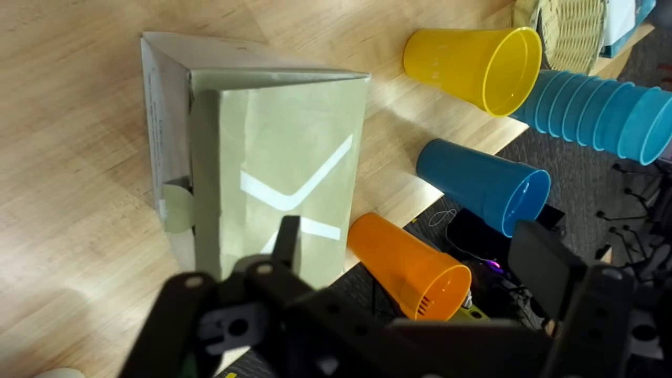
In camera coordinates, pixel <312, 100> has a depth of 213 mm.
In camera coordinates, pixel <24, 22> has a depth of 263 mm.
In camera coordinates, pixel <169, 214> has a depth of 218 mm.
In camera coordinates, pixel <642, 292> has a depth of 113 mm.
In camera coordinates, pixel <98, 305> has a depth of 374 mm.
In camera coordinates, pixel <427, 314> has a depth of 429 mm.
